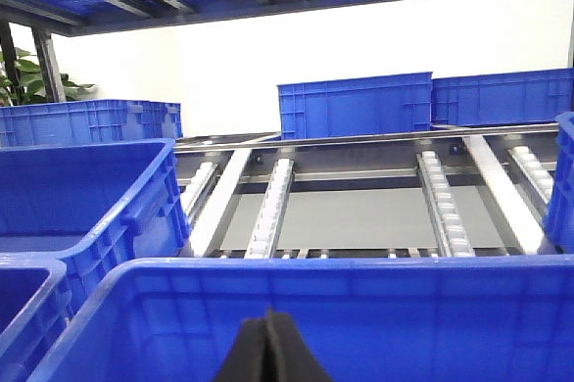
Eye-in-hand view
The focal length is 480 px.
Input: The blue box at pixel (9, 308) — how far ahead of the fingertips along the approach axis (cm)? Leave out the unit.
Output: 32.0
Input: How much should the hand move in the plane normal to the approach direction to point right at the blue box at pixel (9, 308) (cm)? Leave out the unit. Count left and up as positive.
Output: 24.6, -17.5
